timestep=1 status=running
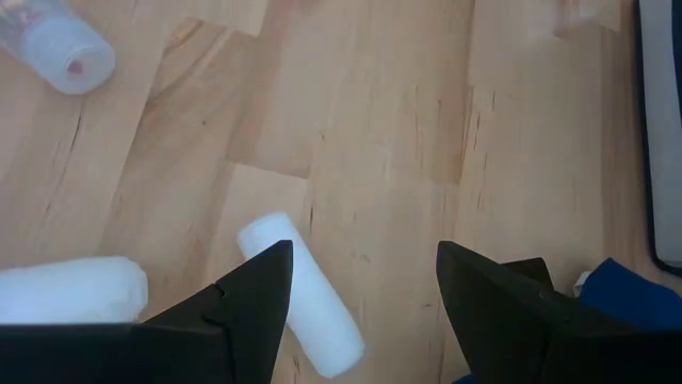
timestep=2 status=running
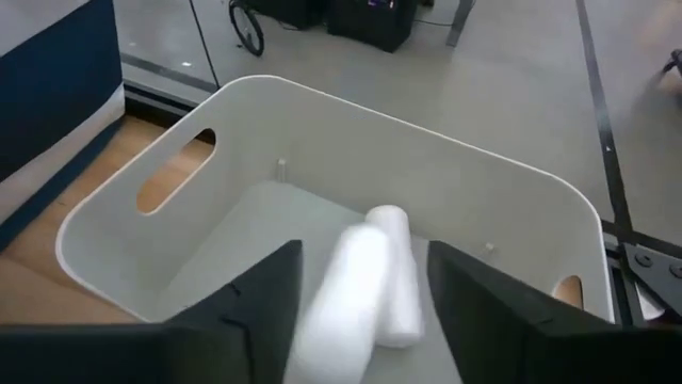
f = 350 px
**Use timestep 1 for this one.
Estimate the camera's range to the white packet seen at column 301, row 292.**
170 millimeters

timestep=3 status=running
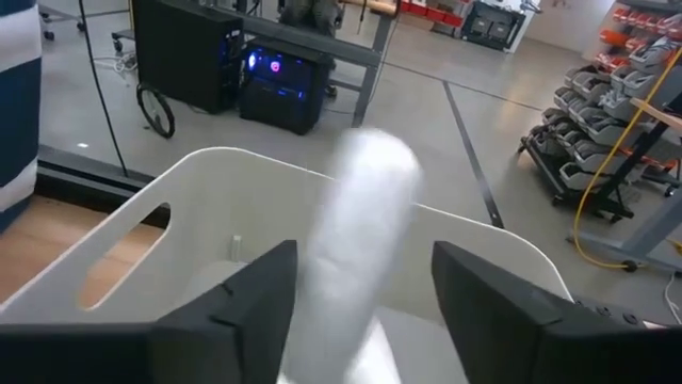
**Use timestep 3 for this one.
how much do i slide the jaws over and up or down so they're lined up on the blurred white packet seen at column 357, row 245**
4 millimeters left, 2 millimeters up

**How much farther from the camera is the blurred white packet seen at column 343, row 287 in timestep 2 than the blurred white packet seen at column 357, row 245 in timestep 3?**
56 millimeters

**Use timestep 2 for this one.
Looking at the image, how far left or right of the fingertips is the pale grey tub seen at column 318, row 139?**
23 millimeters left

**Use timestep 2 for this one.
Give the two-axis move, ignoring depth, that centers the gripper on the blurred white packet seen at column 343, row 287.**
8 millimeters left, 44 millimeters down

